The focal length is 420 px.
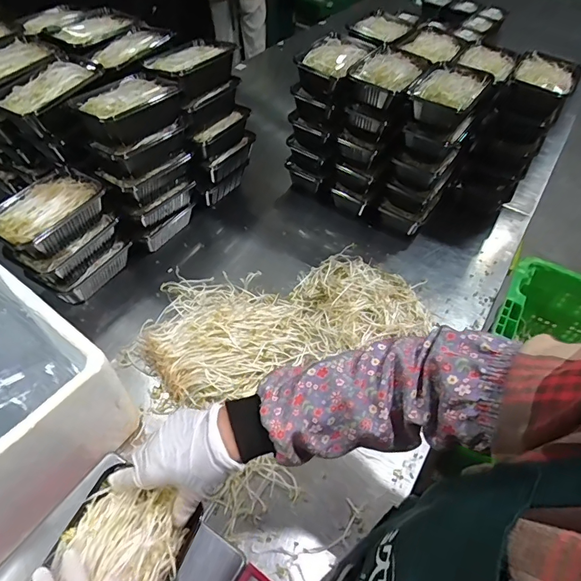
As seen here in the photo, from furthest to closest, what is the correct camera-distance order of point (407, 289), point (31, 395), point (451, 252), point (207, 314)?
1. point (451, 252)
2. point (407, 289)
3. point (207, 314)
4. point (31, 395)

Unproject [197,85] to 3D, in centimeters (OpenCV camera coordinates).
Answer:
(-18.3, -40.2, 82.9)

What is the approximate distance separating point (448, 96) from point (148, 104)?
1.763 feet

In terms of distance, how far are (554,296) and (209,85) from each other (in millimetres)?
826

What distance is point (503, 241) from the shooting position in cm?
100.8

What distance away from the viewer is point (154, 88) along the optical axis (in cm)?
75.0

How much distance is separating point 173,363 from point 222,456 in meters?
0.345

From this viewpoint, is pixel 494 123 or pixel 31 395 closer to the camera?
pixel 31 395

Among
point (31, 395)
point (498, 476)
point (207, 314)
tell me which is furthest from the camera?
point (207, 314)

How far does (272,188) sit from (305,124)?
229 millimetres

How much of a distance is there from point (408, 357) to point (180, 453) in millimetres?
234

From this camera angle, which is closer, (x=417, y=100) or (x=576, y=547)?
(x=576, y=547)

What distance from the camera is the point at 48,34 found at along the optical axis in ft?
2.703

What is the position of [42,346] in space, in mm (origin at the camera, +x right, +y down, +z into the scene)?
(-362, 81, 617)

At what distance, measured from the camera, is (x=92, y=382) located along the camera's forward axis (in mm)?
513

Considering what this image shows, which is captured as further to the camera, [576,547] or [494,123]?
[494,123]

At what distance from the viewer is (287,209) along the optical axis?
1032 millimetres

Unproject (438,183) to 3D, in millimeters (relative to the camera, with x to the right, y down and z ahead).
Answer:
(314, -228, 898)

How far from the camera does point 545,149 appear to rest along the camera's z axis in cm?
128.4

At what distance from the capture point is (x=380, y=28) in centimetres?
95.6

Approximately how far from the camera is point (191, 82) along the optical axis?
0.810m

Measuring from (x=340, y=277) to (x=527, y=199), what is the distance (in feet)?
2.128

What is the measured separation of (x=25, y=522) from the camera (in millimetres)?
542
